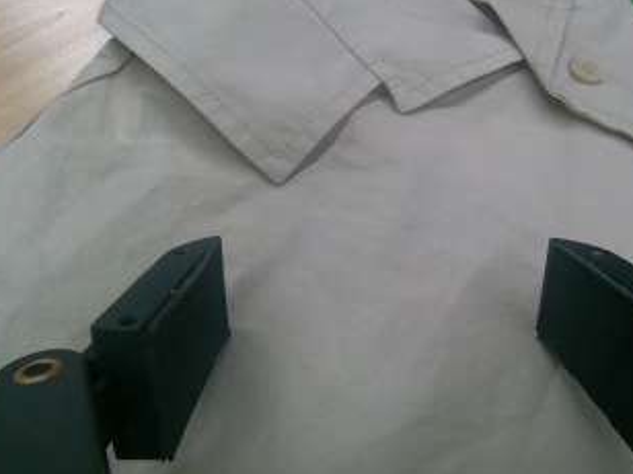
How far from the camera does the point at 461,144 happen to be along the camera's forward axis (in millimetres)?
123

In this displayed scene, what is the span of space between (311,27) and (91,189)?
0.076 m

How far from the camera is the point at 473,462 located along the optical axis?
0.276ft

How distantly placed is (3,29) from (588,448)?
0.218 meters

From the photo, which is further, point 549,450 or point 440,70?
point 440,70

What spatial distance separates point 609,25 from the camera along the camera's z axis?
0.469ft

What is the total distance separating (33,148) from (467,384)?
121 mm

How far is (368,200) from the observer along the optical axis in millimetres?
116

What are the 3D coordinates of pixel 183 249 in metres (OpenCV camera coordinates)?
(-0.025, 0.002, 0.087)

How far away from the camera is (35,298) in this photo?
0.101 metres

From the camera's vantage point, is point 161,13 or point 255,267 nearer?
point 255,267

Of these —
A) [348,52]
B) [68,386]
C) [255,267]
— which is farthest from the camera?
[348,52]

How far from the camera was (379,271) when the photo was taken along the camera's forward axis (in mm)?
106

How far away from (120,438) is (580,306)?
76mm

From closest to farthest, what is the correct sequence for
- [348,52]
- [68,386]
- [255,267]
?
[68,386], [255,267], [348,52]

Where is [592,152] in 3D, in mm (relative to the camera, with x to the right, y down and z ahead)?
(75, -23, 117)

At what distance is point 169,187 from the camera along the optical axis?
0.394 ft

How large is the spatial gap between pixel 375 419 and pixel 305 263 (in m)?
0.039

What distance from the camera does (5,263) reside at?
4.10 inches

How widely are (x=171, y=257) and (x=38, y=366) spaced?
0.089 ft

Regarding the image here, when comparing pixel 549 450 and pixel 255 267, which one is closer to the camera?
pixel 549 450

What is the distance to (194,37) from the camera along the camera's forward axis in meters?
0.128

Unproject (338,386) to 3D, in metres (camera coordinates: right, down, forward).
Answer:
(0.005, 0.031, 0.093)
